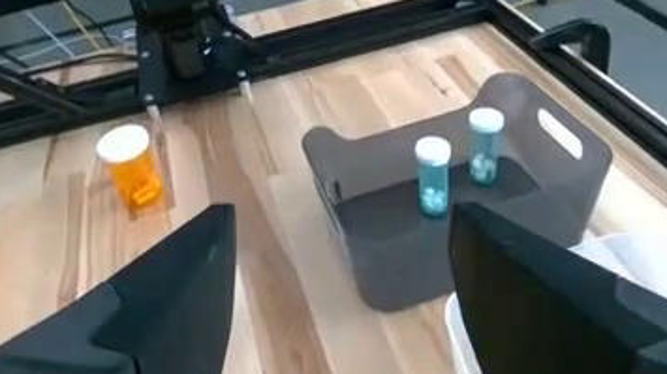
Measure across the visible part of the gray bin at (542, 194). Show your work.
Actual size ≈ 20.2 cm
Opposite edges: (339, 226), (588, 131)
Apparent size = √((588 - 339)² + (226 - 131)²) = 267 px
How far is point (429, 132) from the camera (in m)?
0.504
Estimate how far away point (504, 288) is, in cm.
8.3
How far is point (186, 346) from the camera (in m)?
0.073
